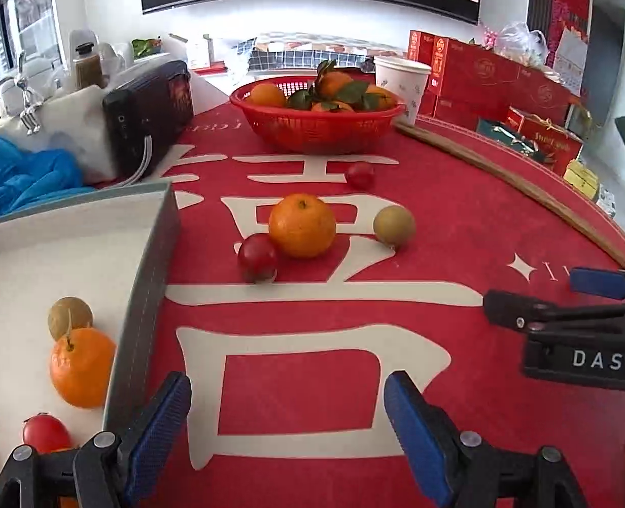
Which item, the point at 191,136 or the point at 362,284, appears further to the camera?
the point at 191,136

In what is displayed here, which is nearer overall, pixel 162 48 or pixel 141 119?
pixel 141 119

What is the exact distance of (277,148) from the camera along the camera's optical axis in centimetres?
28.8

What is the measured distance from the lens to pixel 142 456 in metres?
0.060

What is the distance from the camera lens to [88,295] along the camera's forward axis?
0.487ft

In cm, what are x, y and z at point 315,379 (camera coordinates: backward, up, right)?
(-12.7, -5.4, 0.2)

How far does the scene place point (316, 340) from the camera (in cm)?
14.1

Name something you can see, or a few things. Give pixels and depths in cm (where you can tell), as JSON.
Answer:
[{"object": "red basket", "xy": [317, 118], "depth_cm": 22.5}, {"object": "orange", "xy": [82, 367], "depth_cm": 9.0}, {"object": "white tray", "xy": [15, 273]}]

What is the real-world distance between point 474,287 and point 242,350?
13.8 cm

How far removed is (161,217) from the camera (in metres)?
0.151

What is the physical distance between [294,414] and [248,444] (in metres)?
0.023

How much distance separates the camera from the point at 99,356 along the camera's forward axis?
0.316 feet

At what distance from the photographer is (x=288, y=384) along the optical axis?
12.4 cm

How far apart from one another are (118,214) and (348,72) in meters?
1.433

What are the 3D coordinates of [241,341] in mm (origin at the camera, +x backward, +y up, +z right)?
(-138, -40, -33)

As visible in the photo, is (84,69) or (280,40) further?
(280,40)

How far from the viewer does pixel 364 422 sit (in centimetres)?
11.3

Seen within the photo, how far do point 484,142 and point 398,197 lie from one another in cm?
25.2
